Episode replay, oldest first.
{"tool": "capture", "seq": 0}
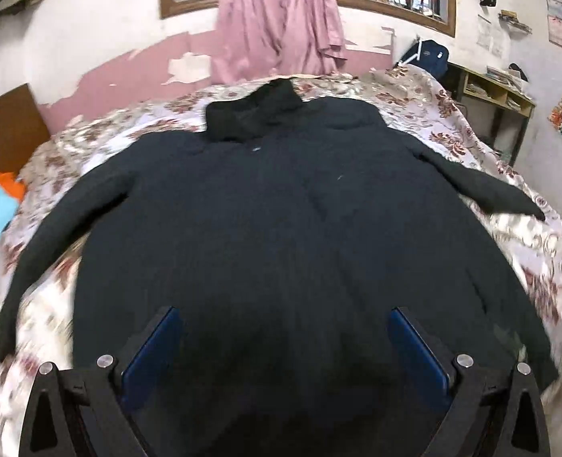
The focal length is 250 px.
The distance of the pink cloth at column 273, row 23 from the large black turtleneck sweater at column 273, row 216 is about 1.156 m.
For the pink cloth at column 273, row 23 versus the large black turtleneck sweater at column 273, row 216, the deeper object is the pink cloth.
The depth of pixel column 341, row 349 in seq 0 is 0.161 m.
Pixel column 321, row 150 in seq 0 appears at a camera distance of 0.372 m.
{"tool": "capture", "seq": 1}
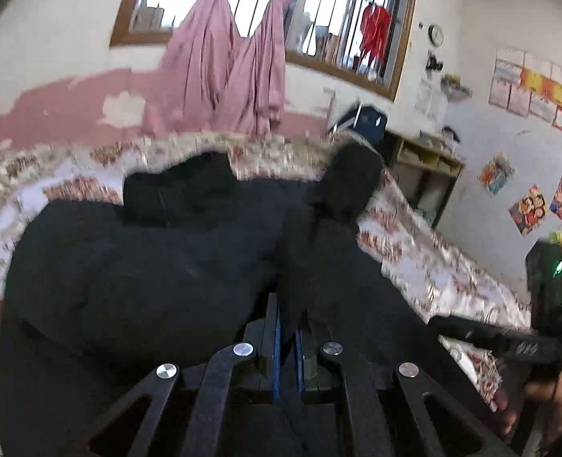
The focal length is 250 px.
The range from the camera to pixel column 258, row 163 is 0.840 m.
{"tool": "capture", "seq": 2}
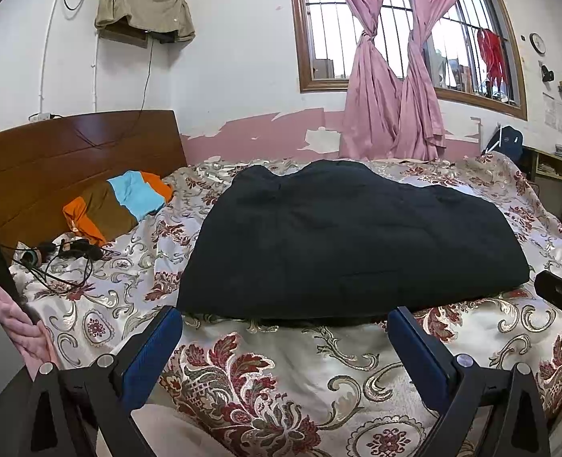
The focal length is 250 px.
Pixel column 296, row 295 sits 0.261 m from the camera.
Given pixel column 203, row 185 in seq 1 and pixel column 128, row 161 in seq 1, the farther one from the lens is pixel column 128, row 161 in seq 1.
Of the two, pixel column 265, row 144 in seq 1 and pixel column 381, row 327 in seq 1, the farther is pixel column 265, row 144 in seq 1.
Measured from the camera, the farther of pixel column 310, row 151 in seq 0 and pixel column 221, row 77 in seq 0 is pixel column 221, row 77 in seq 0.
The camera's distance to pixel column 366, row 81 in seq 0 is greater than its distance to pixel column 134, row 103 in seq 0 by 0.162 m.
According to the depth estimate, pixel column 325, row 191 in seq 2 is 0.359 m from the camera.
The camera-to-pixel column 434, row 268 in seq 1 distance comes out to 0.540 m.
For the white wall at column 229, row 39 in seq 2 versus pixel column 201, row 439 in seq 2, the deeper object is the white wall at column 229, row 39 in seq 2.
